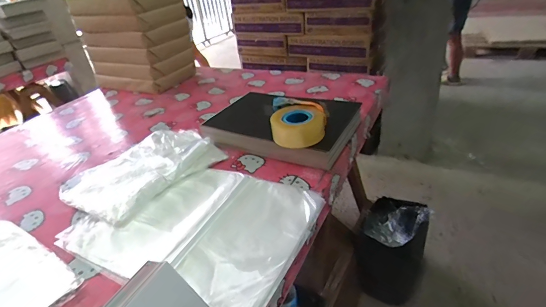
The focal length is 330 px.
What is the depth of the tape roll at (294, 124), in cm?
81.3
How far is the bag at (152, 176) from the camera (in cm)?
83.8
